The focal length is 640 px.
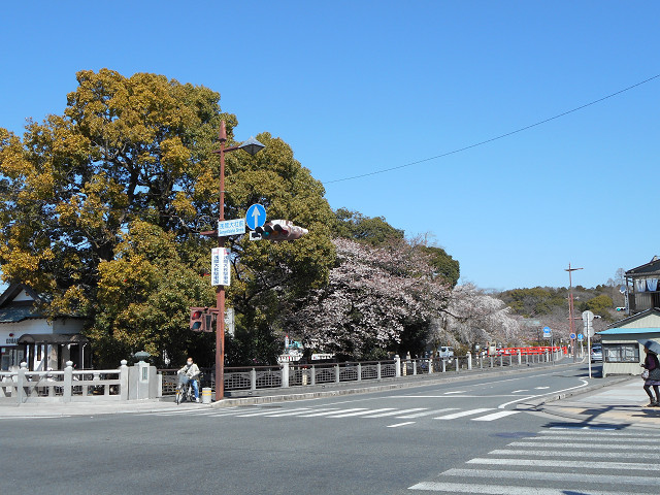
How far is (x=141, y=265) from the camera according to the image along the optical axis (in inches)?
982

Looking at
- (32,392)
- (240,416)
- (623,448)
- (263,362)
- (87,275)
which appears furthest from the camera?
(263,362)

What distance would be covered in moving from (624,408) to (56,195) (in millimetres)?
22689

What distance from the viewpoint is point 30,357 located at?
3081cm

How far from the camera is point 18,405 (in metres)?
23.1

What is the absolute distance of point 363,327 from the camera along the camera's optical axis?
1545 inches

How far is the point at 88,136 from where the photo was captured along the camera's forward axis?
26875 millimetres

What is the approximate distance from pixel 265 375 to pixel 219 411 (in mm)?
10649

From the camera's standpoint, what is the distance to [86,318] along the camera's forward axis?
98.3ft

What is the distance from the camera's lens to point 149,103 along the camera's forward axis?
89.9 feet

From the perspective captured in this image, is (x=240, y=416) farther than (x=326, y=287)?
No

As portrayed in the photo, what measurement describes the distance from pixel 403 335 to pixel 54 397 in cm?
2656

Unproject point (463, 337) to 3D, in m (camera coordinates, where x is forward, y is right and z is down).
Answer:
(53.06, 11.15, 7.54)

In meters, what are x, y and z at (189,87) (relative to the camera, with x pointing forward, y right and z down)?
(31.94, -7.08, -8.06)

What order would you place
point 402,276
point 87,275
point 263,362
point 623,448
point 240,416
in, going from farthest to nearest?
point 402,276 → point 263,362 → point 87,275 → point 240,416 → point 623,448

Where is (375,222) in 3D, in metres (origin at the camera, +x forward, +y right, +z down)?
(55.09, 3.98, -2.19)

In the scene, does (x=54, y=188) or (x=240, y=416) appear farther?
(x=54, y=188)

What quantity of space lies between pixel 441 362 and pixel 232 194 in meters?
24.6

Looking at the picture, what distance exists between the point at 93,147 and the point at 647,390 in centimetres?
2208

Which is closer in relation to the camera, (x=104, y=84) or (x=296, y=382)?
(x=104, y=84)

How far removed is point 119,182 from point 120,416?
1287 centimetres

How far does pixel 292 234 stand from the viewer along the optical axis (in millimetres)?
20375

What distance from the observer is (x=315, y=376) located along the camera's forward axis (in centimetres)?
3284
